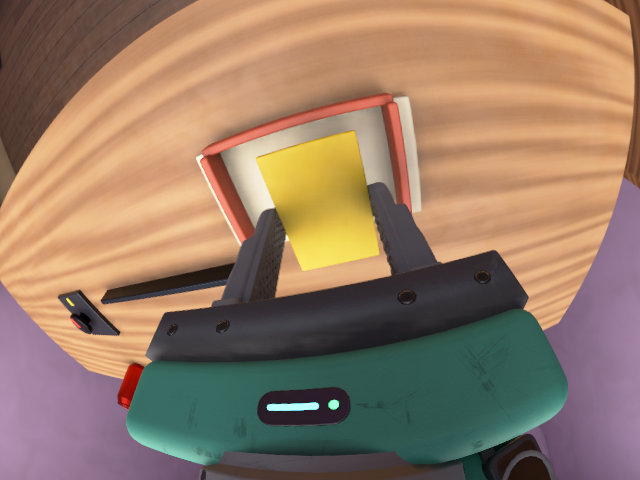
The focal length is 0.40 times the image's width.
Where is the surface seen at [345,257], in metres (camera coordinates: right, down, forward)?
(0.017, 0.012, 0.170)

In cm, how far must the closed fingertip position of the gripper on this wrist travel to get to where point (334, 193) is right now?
1.3

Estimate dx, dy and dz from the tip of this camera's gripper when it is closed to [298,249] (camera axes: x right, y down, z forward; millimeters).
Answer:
(-17, 24, 14)

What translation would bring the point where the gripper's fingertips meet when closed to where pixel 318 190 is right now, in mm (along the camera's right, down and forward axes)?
(-4, -10, -10)

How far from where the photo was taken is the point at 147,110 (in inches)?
6.18

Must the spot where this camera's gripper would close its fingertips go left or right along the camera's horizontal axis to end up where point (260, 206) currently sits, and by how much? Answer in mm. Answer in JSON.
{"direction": "left", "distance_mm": 53}

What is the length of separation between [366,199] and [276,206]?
53mm

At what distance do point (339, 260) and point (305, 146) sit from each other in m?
0.08

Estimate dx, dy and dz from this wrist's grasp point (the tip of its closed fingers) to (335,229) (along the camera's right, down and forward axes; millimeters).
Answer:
(7, 12, 5)

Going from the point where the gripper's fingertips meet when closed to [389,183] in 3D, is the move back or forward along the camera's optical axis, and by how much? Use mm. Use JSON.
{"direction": "forward", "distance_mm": 43}

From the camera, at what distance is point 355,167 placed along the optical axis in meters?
0.13

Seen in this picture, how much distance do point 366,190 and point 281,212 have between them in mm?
51

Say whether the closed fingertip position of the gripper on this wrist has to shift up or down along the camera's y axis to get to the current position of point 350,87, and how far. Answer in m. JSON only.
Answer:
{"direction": "up", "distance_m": 0.089}

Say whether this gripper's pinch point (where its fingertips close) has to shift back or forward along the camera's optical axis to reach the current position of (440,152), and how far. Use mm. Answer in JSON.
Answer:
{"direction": "forward", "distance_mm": 32}

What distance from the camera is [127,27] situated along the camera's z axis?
56.1 centimetres

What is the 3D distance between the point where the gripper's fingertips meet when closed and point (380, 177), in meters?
0.07

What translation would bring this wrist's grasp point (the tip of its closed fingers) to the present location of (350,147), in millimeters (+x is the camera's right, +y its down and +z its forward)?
(13, -30, -25)

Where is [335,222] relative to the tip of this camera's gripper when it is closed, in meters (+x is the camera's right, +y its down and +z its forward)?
(0.006, 0.008, 0.002)

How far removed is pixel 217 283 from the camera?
235 mm

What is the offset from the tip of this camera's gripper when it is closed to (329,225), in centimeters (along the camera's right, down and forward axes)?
(0.3, 0.9, 0.3)
